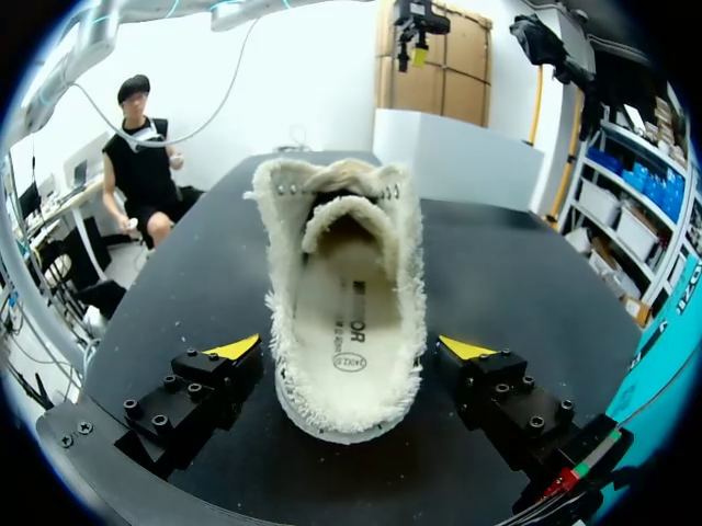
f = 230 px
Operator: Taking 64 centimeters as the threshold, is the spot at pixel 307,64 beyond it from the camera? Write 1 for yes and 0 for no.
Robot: 1
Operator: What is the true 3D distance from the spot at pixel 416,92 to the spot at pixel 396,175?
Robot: approximately 142.5 centimeters
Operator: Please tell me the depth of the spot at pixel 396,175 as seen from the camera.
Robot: approximately 13.2 centimeters
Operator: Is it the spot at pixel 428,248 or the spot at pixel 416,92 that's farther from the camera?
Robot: the spot at pixel 416,92
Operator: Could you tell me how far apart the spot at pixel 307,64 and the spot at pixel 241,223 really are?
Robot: approximately 139.4 centimeters
